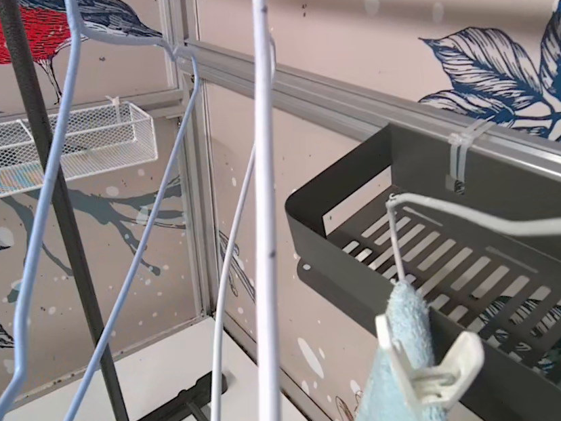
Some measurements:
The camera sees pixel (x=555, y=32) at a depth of 13.0 inches.
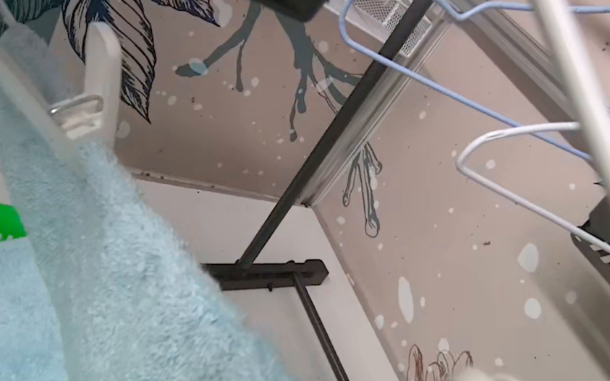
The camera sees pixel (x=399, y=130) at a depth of 31.7 inches.
